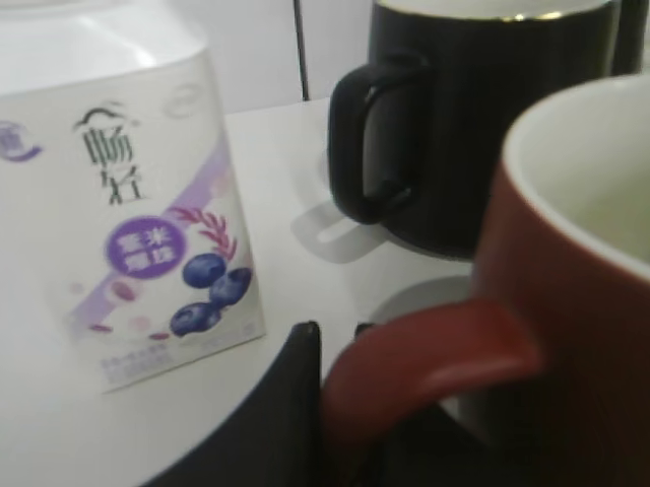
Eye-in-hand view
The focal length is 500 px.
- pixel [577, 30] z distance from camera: 145 millimeters
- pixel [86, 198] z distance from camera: 115 millimeters
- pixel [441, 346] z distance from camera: 72 millimeters
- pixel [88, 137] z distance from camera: 109 millimeters
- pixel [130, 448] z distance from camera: 136 millimeters
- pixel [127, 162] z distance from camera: 114 millimeters
